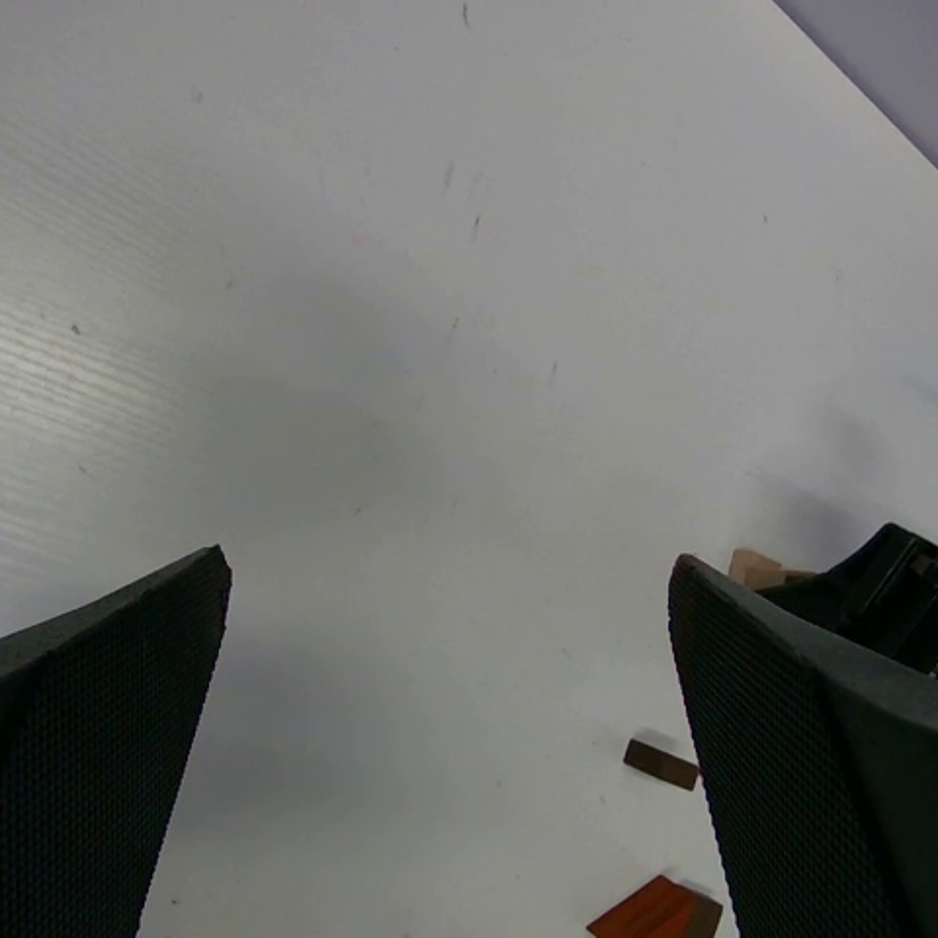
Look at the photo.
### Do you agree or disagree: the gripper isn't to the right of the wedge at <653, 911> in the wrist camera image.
agree

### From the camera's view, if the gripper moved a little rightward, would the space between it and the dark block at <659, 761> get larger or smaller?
smaller

